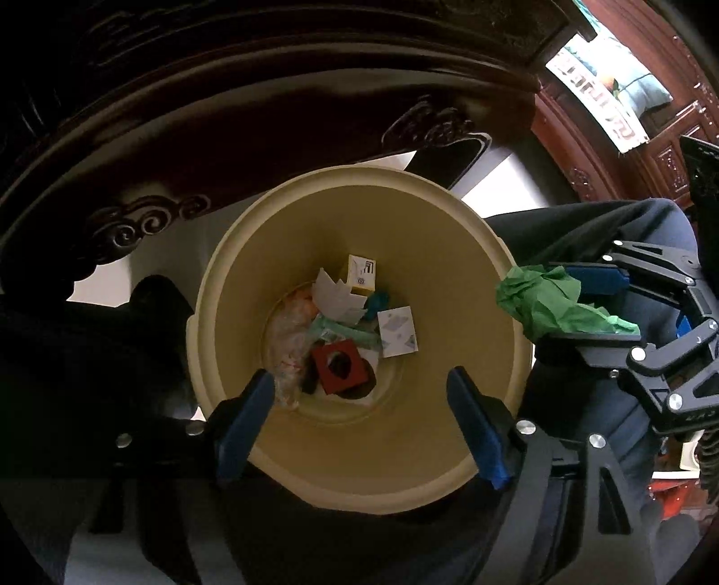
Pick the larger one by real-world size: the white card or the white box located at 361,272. The white card
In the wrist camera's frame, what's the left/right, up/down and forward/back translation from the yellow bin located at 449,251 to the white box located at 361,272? Left by 9.6 cm, down by 1.7 cm, forward by 7.2 cm
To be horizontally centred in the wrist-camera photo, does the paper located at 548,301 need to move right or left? Left
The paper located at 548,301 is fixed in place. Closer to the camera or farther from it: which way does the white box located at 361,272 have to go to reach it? Closer
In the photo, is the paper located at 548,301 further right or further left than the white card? Right
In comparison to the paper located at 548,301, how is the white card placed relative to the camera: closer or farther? Farther
